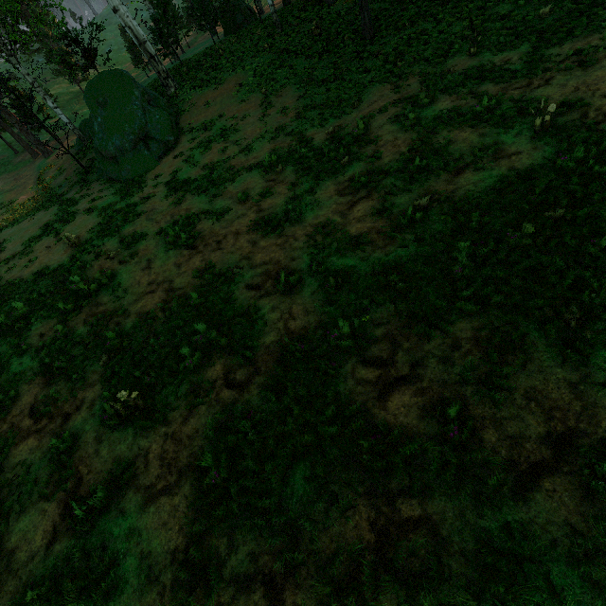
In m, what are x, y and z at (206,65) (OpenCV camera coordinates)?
(-7.11, -17.54, 22.41)

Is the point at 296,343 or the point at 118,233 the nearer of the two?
the point at 296,343

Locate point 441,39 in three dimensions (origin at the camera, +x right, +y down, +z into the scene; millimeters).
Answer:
(6488, -12334, 14172)

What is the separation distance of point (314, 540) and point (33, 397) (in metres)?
8.88

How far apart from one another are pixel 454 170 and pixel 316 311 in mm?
5674

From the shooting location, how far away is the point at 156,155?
19562mm

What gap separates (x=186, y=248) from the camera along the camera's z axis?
37.6 ft

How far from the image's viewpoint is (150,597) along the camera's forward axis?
178 inches

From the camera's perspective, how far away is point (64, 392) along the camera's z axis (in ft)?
27.4

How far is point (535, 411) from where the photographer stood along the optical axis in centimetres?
434

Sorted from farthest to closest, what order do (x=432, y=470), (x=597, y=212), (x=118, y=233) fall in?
(x=118, y=233)
(x=597, y=212)
(x=432, y=470)

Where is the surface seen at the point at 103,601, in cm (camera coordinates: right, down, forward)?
(-309, 463, 469)

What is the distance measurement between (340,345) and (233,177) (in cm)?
1118

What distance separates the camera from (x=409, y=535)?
13.0 ft

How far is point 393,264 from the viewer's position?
7016 mm

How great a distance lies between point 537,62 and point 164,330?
608 inches

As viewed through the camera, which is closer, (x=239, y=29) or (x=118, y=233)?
(x=118, y=233)

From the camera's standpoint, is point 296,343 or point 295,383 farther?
point 296,343

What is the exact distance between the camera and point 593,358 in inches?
177

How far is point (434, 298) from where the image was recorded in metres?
6.09

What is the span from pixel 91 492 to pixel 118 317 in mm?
5517

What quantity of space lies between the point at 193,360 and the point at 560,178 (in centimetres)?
951

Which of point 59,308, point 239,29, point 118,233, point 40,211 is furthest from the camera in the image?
point 239,29
